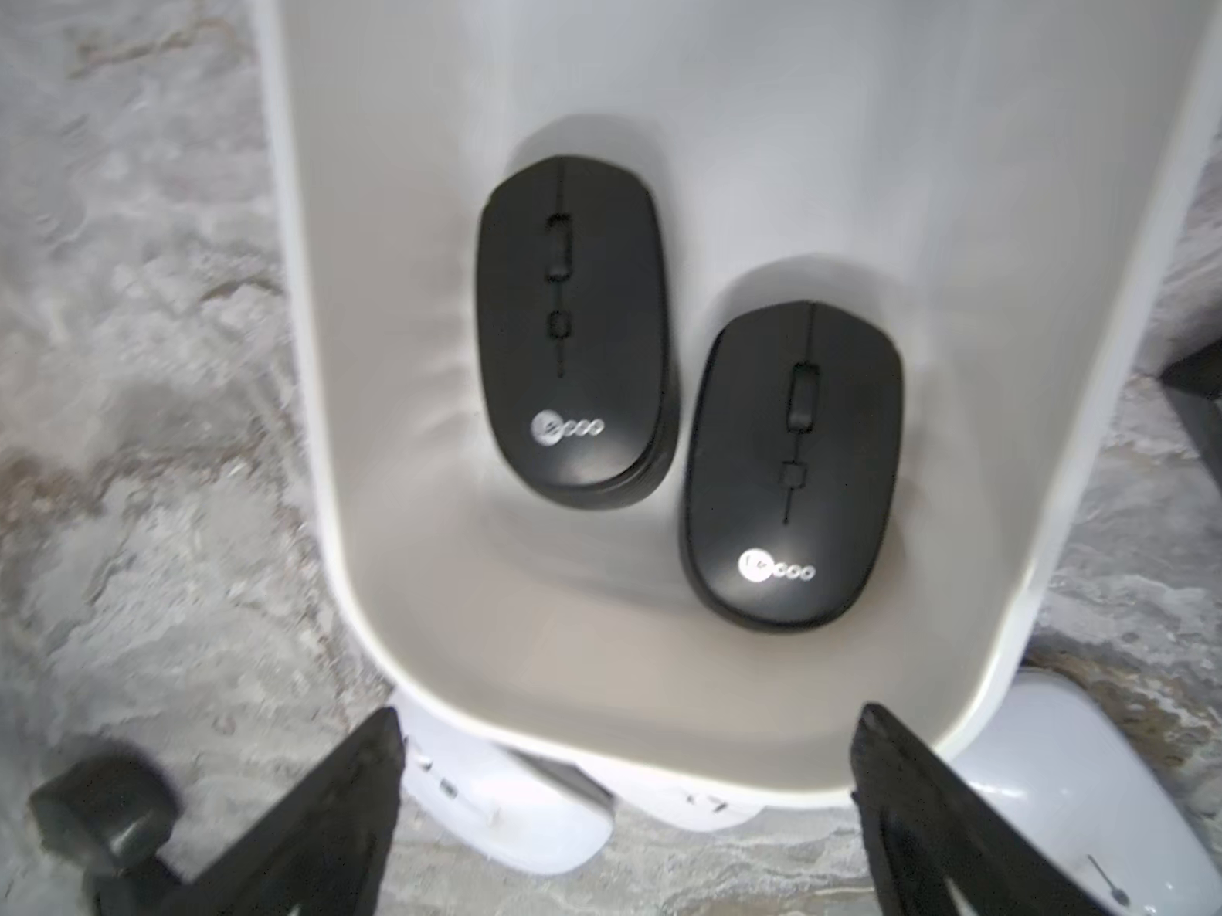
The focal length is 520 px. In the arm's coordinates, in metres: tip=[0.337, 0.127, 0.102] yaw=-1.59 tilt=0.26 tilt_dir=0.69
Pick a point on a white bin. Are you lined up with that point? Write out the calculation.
White bin: pixel (926, 157)
Where the gripper would land: (681, 522)
Offset right in the picture ≈ 0.065 m
Offset up in the picture ≈ 0.108 m
Picture right, in the arm's axes = (cos(yaw), sin(yaw)) = (cos(-1.59), sin(-1.59)) = (-0.019, -1.000)
Picture up, in the arm's axes = (-sin(yaw), cos(yaw)) = (1.000, -0.019)
Move = offset right × picture right + offset up × picture up = 0.065 × (-0.019, -1.000) + 0.108 × (1.000, -0.019) = (0.107, -0.067) m
Target = tip + move = (0.337, 0.127) + (0.107, -0.067) = (0.444, 0.060) m
Distance to move = √(0.107² + (-0.067)²) = 0.126 m
Lined up (within 0.02 m)? 0.126 ≥ 0.02, so no
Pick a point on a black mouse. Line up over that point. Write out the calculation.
Black mouse: pixel (797, 425)
Where the gripper would land: (681, 522)
Offset right in the picture ≈ 0.033 m
Offset up in the picture ≈ 0.042 m
Picture right, in the arm's axes = (cos(yaw), sin(yaw)) = (cos(-1.59), sin(-1.59)) = (-0.019, -1.000)
Picture up, in the arm's axes = (-sin(yaw), cos(yaw)) = (1.000, -0.019)
Move = offset right × picture right + offset up × picture up = 0.033 × (-0.019, -1.000) + 0.042 × (1.000, -0.019) = (0.041, -0.034) m
Target = tip + move = (0.337, 0.127) + (0.041, -0.034) = (0.378, 0.093) m
Distance to move = √(0.041² + (-0.034)²) = 0.053 m
Lined up to begin with (within 0.02 m)? 0.053 ≥ 0.02, so no
